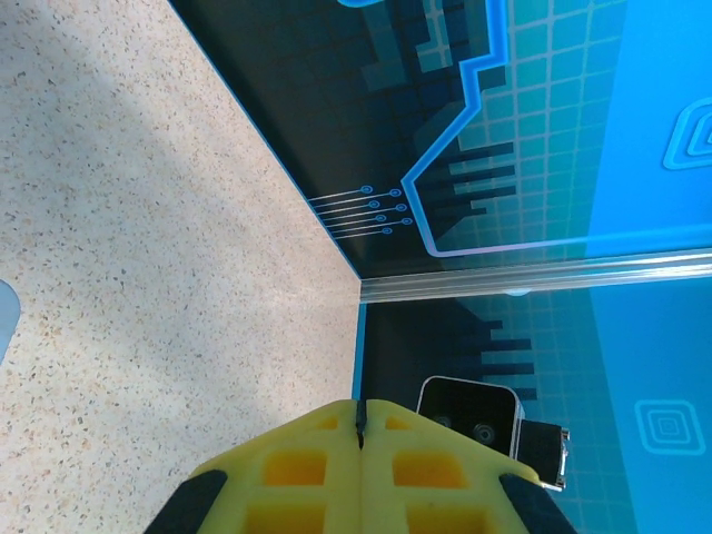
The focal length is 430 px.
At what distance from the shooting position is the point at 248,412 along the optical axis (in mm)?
457

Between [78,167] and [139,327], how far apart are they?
0.12m

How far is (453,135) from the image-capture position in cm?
55.4

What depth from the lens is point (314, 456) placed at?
0.229 feet

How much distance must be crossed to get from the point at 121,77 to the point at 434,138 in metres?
0.36

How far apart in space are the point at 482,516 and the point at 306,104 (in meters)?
0.53

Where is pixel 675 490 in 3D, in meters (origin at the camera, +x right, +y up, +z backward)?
(0.439, -0.307, -0.588)

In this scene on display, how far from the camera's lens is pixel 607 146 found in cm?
55.1

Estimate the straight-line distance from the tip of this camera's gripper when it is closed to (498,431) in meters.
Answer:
0.11

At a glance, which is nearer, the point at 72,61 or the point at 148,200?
the point at 72,61

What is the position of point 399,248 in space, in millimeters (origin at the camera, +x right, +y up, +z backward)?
(80, 32, -792)

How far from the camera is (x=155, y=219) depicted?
35.8cm

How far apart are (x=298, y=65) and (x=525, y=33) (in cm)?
24.1

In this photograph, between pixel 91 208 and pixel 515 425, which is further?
pixel 91 208

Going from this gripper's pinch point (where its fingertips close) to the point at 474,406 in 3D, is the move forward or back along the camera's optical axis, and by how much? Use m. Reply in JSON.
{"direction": "forward", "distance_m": 0.095}

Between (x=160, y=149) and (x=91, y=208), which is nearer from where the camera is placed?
(x=91, y=208)

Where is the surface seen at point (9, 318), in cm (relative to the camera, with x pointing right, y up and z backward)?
(-14.3, -2.2, -17.6)

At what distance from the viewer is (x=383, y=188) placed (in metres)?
0.65

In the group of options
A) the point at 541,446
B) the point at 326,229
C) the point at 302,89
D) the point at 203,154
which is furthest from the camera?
the point at 326,229

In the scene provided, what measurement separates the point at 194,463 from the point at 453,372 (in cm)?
51.3

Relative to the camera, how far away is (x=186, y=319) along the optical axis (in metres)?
0.38

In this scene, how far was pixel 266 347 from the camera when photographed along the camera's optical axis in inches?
19.79

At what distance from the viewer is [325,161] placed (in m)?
0.61

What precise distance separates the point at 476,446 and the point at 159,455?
0.34m

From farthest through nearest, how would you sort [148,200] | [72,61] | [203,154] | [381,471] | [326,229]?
[326,229] → [203,154] → [148,200] → [72,61] → [381,471]

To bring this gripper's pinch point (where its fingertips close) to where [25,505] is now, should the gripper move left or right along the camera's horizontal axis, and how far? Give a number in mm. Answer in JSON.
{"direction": "left", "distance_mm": 189}

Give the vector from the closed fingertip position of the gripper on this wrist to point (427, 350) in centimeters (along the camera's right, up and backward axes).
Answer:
(13.4, -12.4, -72.0)
